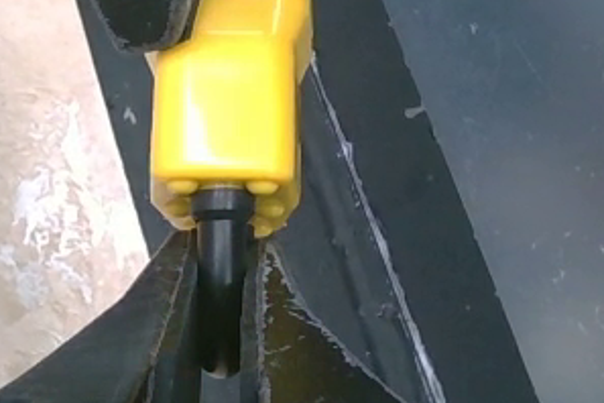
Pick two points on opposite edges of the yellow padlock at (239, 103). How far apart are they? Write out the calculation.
Actual size ~ 2.2 cm
Opposite edges: (154, 97), (296, 108)
Size in pixels = sqrt((296 - 154)**2 + (108 - 97)**2) = 142 px
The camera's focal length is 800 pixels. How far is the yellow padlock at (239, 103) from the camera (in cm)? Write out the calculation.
Distance = focal length * actual size / size in pixels = 800 * 2.2 / 142 = 12.4 cm
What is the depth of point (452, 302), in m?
0.365
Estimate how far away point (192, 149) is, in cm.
12.0
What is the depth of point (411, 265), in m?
0.366
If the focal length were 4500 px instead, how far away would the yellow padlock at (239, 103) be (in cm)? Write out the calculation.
Distance = focal length * actual size / size in pixels = 4500 * 2.2 / 142 = 69.7 cm
